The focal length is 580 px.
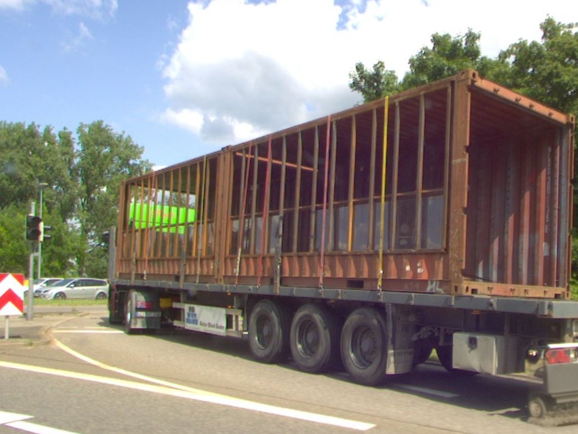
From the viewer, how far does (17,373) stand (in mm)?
8643

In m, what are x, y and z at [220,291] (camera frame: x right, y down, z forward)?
(-1.30, 1.38, 11.48)

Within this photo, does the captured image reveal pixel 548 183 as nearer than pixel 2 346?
Yes

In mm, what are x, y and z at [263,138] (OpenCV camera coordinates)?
(-420, -1322, 10614)

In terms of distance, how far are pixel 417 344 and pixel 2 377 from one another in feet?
18.3

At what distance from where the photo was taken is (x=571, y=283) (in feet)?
25.7

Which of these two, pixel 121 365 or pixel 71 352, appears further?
pixel 71 352

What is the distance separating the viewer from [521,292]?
272 inches

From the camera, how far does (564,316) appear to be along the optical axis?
5401 millimetres

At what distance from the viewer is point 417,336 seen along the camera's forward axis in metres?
7.38

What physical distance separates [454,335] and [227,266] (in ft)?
17.1

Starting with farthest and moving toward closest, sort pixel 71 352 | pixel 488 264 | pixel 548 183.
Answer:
pixel 71 352, pixel 488 264, pixel 548 183

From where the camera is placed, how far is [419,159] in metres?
10.6

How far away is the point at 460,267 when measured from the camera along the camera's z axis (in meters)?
6.65

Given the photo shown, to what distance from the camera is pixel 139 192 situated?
615 inches

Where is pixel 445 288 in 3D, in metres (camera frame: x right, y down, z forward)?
(1.88, 0.82, 6.79)

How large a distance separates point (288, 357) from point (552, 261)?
442 cm

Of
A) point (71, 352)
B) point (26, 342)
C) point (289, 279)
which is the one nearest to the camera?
point (289, 279)

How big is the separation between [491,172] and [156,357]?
6.45 m

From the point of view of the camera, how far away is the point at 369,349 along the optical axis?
26.2ft

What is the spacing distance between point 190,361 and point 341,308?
2.78 m

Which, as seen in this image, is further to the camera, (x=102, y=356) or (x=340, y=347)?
(x=102, y=356)

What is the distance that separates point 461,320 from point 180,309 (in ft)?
31.1
